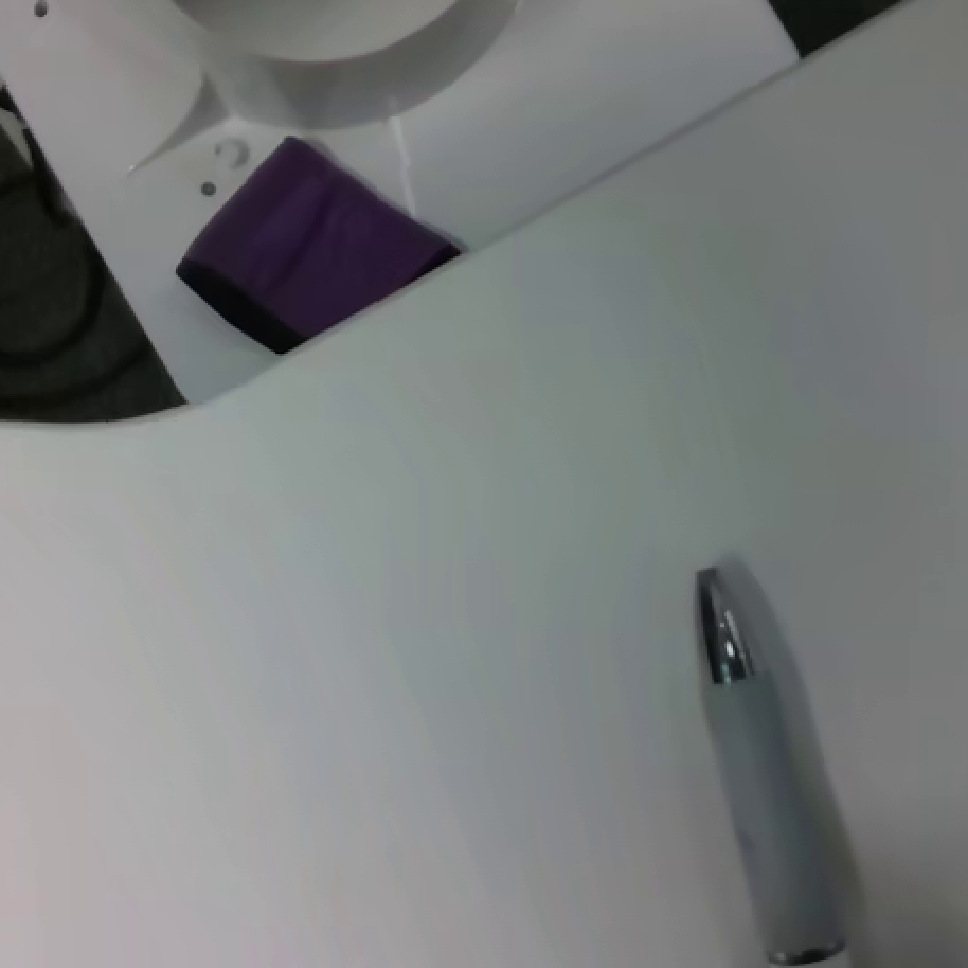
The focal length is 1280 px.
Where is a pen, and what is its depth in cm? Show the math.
Position in the image: (769, 803)
Edges: (722, 781), (792, 764)
Size in pixels = √((792 - 722)² + (781 - 764)²) = 72 px
Physical size ≈ 1.1 cm
Distance from the camera = focal length · physical size / size in pixels = 1280 · 1.1 / 72 = 19.6 cm
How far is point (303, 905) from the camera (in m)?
0.191
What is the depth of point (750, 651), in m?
0.191
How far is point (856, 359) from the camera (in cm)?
19.9
